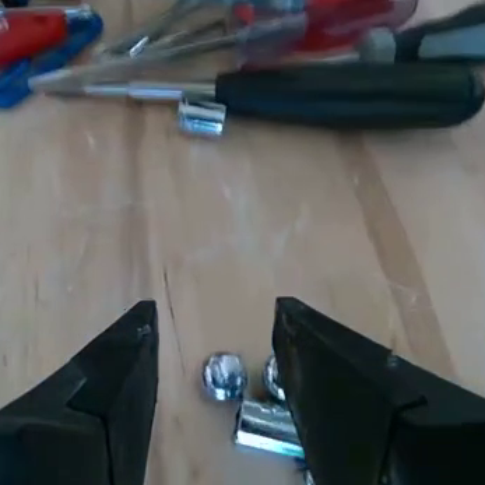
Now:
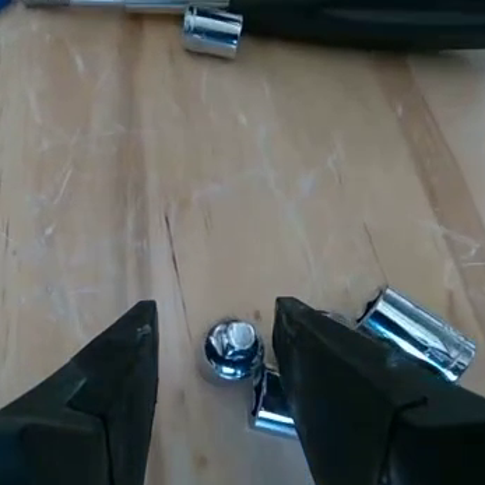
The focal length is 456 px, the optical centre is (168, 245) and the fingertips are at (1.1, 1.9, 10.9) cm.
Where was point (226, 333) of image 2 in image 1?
[218, 363]
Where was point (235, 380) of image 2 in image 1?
[226, 400]
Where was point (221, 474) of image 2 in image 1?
[213, 484]
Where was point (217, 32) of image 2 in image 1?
[205, 119]
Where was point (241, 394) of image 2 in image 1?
[229, 415]
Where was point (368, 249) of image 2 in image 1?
[328, 298]
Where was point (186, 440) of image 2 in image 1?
[182, 454]
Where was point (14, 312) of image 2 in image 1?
[45, 356]
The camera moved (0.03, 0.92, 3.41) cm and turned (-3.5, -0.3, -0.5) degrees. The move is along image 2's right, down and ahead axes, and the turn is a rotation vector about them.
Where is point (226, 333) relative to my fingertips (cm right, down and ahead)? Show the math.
Match in image 1: (218, 363)
Lens distortion: small
Without the rotation = (218, 363) rotated by (3.5, 0.3, 0.5) degrees = (219, 334)
Disparity in x = 219 − 226 = -7 px, too small to triangulate
Depth by eye ≈ 11.6 cm
Right of the camera = (x − centre x) × depth ÷ focal length = (226 − 168) × 11.6 ÷ 456 = 1.5 cm
Down from the camera = (y − centre y) × depth ÷ focal length = (333 − 245) × 11.6 ÷ 456 = 2.2 cm
From the fingertips = (right, down, depth) − fingertips = (1.5, 2.2, 11.6) − (1.1, 1.9, 10.9) = (0.4, 0.3, 0.7) cm
Between the fingers? maybe
